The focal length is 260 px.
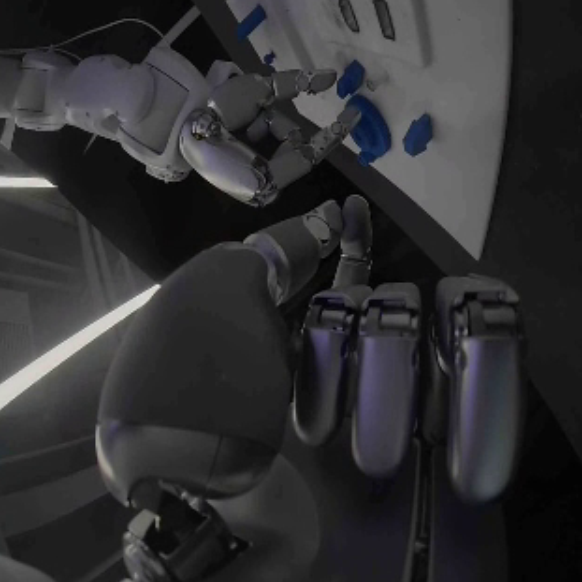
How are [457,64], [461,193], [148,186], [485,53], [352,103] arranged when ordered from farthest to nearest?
[148,186] > [352,103] > [461,193] > [457,64] > [485,53]

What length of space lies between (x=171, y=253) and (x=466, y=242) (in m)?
1.57

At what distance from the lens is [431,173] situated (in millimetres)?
202

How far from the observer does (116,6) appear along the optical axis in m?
0.71

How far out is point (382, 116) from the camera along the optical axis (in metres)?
0.21

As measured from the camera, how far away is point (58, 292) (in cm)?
183.6

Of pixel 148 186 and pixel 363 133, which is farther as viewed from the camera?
pixel 148 186

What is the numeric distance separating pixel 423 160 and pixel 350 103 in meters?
0.09

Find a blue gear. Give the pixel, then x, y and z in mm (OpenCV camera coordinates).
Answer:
(365,131), at (77, -128, 230)

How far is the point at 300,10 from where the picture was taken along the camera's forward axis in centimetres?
18.5

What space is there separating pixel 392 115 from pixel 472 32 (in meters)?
0.12

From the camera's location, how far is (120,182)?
3.735 ft

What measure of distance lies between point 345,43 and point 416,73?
66 millimetres

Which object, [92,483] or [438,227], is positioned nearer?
[438,227]

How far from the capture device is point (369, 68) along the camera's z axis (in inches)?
6.89

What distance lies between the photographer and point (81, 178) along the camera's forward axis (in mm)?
1029

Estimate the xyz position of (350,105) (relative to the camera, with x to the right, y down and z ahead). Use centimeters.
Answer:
(6.2, -15.1, 22.7)

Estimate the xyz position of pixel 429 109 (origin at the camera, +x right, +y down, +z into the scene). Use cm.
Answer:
(10.2, -10.4, 14.9)
